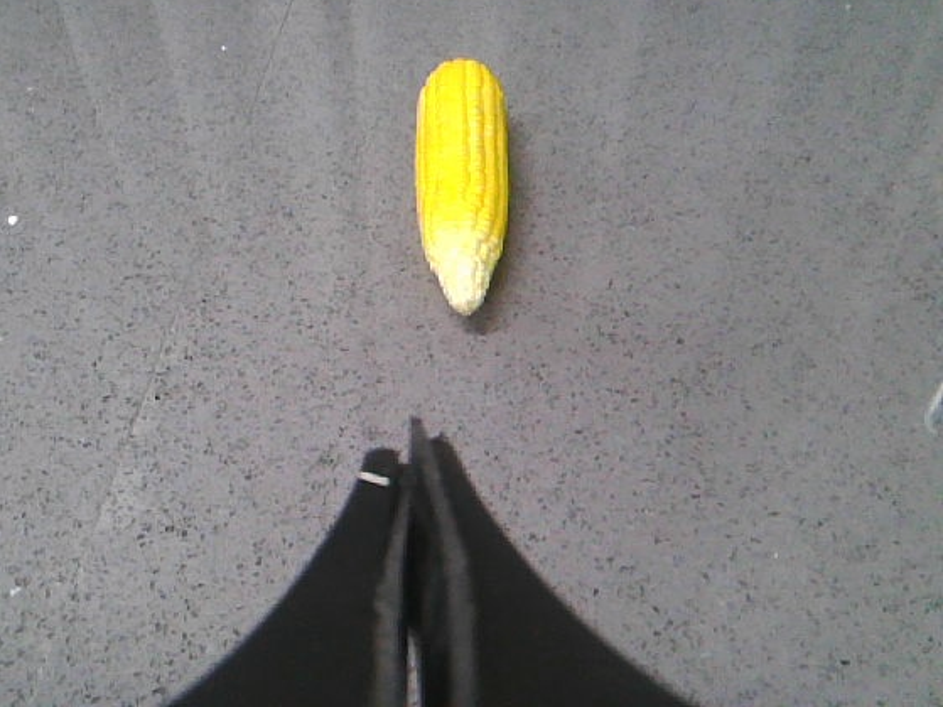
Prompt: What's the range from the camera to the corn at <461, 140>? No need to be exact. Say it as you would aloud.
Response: forty-two centimetres

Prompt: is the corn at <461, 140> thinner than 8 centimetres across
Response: yes

